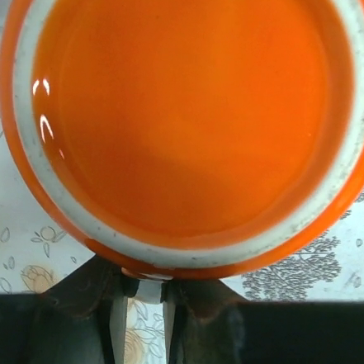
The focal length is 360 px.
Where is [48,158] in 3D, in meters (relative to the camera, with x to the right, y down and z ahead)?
(-0.034, -0.006, 0.088)

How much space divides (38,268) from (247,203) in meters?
0.133

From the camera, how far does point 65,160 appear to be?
0.093 metres

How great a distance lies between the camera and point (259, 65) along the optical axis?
0.289 ft

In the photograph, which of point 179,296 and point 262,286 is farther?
point 262,286

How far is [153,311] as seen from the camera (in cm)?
18.6

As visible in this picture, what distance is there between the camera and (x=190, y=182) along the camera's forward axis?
94mm

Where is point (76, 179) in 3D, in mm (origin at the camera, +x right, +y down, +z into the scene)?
(-29, -1, 94)

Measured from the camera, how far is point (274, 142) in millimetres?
91

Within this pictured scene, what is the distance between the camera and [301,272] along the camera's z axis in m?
0.177

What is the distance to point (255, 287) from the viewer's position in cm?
18.0

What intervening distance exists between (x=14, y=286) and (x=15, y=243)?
0.027m

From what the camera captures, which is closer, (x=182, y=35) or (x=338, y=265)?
(x=182, y=35)

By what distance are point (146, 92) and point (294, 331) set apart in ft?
0.234

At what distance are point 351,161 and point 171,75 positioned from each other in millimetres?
47

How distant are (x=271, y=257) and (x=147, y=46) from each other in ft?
0.200

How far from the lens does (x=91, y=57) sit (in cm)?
8.9

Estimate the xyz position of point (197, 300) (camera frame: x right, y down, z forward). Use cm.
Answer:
(0.3, 2.5, 7.5)

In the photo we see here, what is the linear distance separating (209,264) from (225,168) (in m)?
0.025

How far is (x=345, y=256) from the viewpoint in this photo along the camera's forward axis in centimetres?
17.4

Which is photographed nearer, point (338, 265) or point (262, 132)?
point (262, 132)
